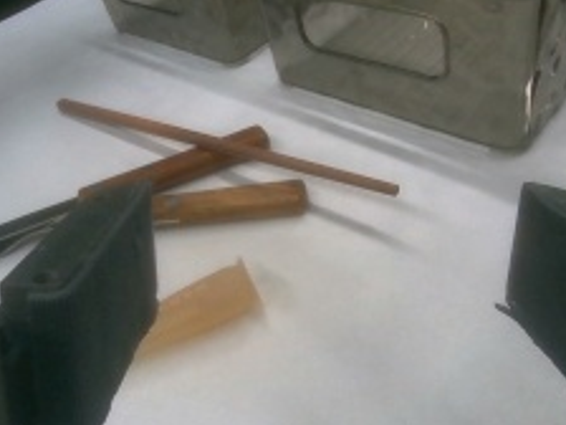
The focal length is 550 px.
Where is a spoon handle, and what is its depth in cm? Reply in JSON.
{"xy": [203, 302], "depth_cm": 20.8}
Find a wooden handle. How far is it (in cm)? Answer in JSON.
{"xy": [228, 203], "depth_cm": 24.3}
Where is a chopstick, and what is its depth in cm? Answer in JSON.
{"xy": [228, 145], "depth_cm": 27.4}
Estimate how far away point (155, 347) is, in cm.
20.5
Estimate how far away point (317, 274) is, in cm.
21.7
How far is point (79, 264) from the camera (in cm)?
7.1
